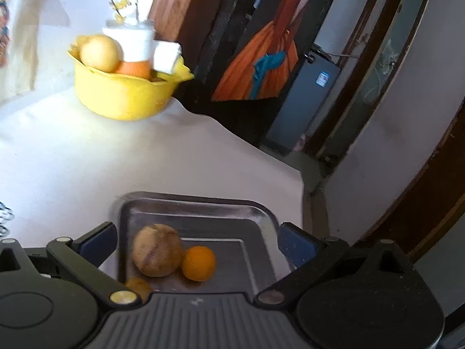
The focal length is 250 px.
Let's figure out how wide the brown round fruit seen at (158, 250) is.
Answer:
46 mm
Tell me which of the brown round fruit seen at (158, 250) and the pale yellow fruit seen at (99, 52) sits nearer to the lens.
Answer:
The brown round fruit
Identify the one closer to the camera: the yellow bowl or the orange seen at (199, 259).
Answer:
The orange
